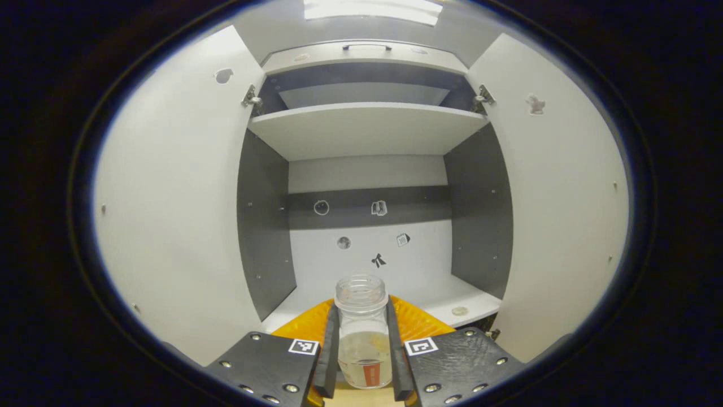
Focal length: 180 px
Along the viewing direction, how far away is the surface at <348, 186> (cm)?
The surface at <348, 186> sits about 54.9 cm away.
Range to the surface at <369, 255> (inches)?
The camera is 21.1 in from the surface at <369, 255>.
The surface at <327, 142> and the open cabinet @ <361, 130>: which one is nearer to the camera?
Looks like the open cabinet @ <361, 130>.
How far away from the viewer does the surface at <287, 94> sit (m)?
Estimated at 0.386 m.
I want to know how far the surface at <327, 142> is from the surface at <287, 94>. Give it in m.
Roughly 0.218 m.
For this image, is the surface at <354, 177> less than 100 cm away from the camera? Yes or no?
yes
